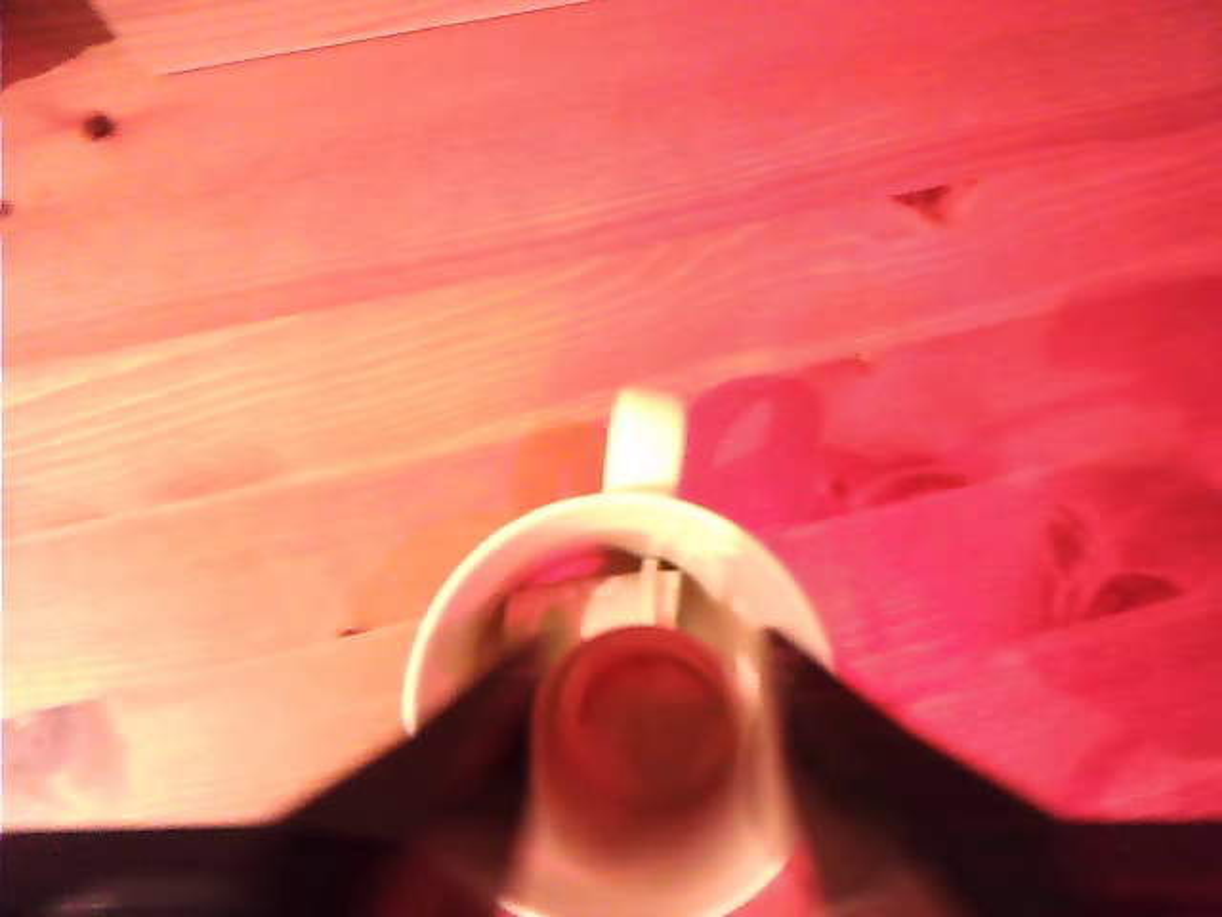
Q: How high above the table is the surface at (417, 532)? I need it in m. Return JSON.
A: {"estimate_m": 0.000}
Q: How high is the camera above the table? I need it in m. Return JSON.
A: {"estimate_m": 0.247}
